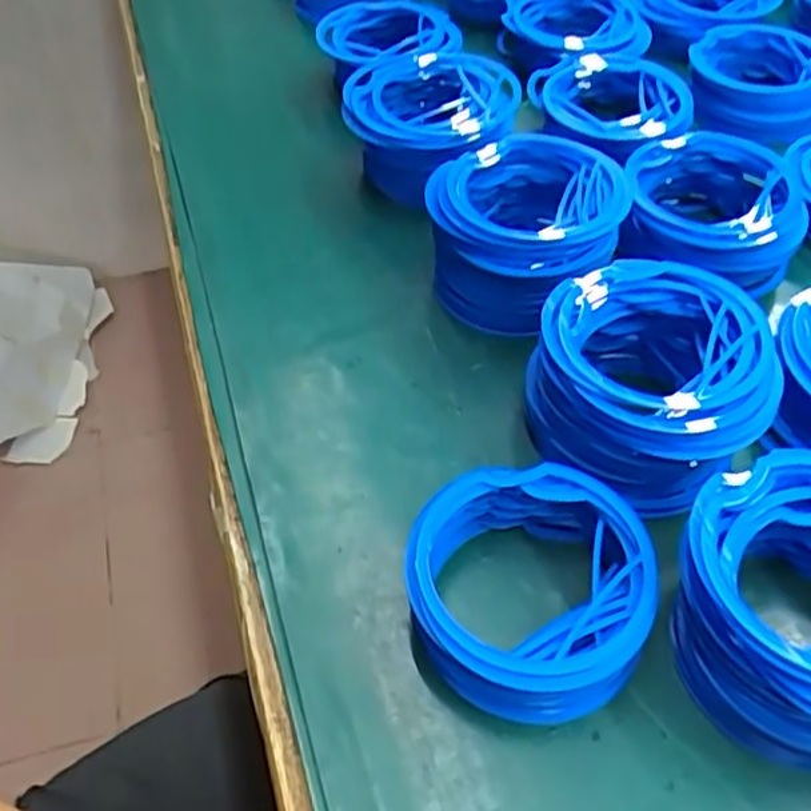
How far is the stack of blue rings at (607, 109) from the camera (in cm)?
57.4
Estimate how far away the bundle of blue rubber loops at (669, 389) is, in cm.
38.8
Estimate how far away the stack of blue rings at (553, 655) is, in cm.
33.7
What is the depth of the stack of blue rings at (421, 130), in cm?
54.8
